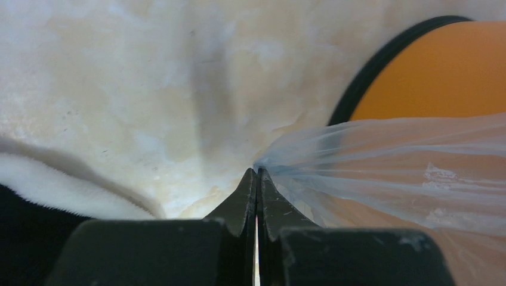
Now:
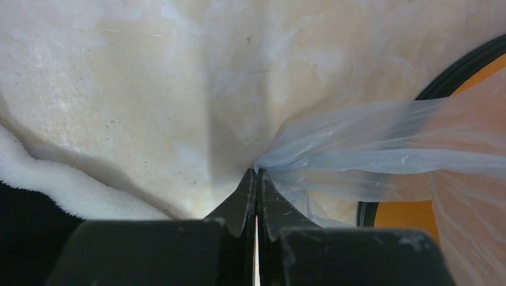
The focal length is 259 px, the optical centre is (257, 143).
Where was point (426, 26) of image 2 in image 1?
[350, 17]
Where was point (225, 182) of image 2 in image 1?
[185, 167]
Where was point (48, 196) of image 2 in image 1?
[6, 186]
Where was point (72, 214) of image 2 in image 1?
[33, 202]
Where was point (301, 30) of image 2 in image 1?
[239, 23]
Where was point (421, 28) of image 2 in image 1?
[347, 19]
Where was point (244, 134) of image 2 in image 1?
[198, 120]
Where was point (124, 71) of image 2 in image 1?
[77, 65]
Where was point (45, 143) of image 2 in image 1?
[0, 136]
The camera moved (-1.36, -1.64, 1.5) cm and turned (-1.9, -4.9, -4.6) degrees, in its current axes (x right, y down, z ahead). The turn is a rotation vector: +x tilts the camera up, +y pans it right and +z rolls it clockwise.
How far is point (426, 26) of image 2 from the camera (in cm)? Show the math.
Same point in image 1: (350, 17)
Lens distortion: small
Corrected for the turn = (350, 17) rotated by (1.9, 4.9, 4.6) degrees = (389, 10)
Disparity in x = 389 − 426 = -37 px
Pixels from centre = 389 − 257 = 132 px
Depth = (focal length × move right − pixels from centre × move ahead) / disparity = (259 × (-1.36) − 132 × 1.5) / (-37) = (-352.24 − 198) / (-37) = -550.24 / (-37) = 14.9 cm
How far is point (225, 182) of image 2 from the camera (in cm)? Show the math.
Same point in image 1: (185, 167)
Lens distortion: small
Corrected for the turn = (185, 167) rotated by (1.9, 4.9, 4.6) degrees = (207, 153)
Disparity in y = 153 − 182 = -29 px
Pixels from centre = 153 − 143 = 10 px
Depth = (focal length × move down − pixels from centre × move ahead) / disparity = (259 × (-1.64) − 10 × 1.5) / (-29) = (-424.76 − 15) / (-29) = -439.76 / (-29) = 15.2 cm
